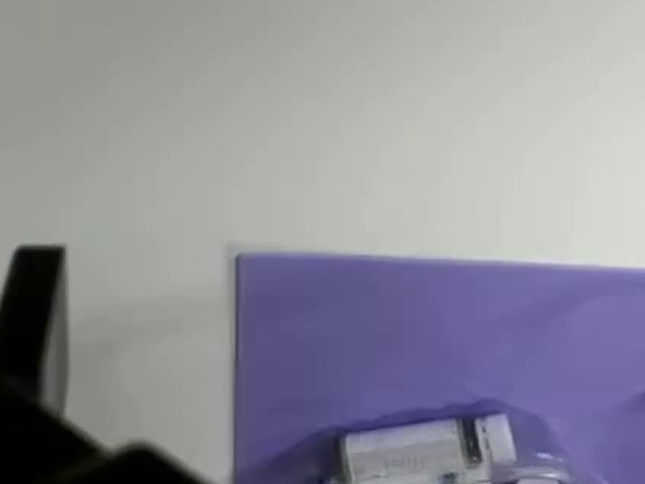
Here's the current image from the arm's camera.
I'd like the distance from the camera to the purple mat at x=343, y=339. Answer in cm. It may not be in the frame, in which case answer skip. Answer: 50.4 cm.
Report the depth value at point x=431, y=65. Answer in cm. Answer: 42.7 cm.
